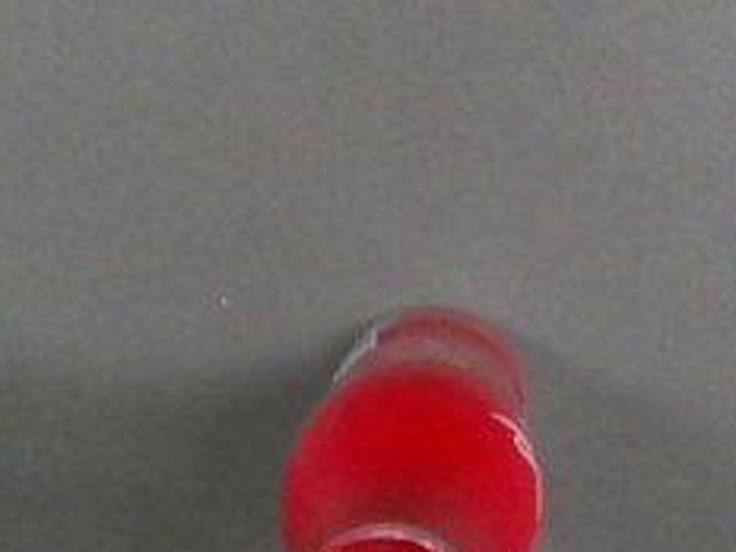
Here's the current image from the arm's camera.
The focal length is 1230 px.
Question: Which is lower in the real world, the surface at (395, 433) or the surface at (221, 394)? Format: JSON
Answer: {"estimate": "surface at (221, 394)"}

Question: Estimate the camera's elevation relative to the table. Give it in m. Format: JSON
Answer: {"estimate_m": 0.343}

